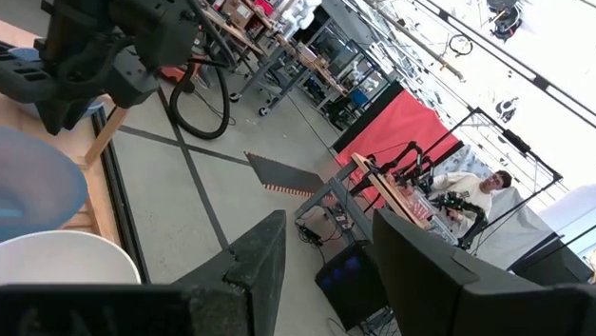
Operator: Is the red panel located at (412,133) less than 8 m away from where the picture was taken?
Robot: yes
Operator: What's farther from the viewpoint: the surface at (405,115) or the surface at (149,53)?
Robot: The surface at (405,115).
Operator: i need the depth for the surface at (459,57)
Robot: Maybe 4.26 m.
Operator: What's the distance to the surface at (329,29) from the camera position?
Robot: Depth: 5.33 m.
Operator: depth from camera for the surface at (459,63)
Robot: Maybe 4.27 m.
